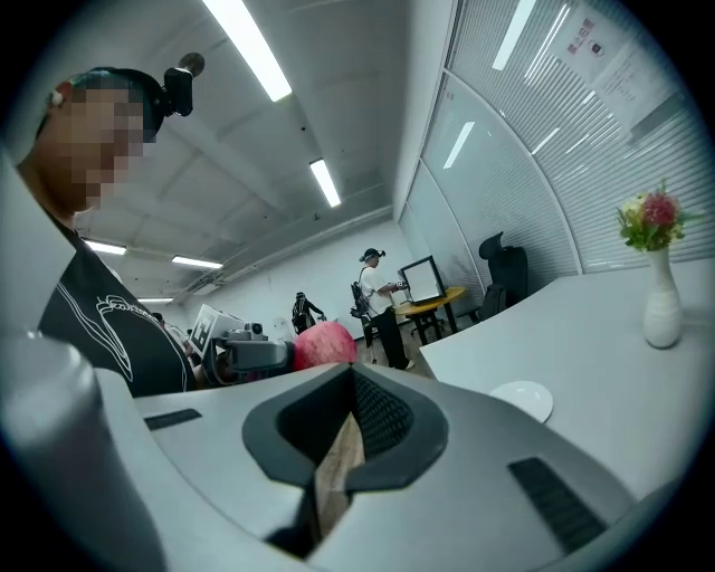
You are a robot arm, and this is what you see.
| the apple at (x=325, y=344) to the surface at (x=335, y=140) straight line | 12 feet |
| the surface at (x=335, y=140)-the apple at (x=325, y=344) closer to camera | the apple at (x=325, y=344) |
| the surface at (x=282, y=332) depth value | 14 feet |
